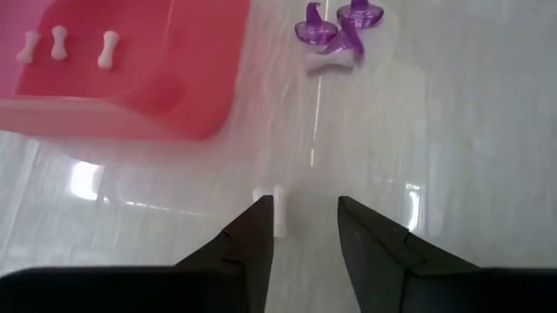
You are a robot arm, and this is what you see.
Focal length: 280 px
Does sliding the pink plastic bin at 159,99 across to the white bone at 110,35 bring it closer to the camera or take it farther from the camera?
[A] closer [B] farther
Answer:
[B]
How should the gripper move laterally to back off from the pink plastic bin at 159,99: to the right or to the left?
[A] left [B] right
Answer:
[B]
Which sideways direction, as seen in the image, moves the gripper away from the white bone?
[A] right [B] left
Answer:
[A]
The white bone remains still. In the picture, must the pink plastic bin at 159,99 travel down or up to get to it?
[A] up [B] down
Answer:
[A]
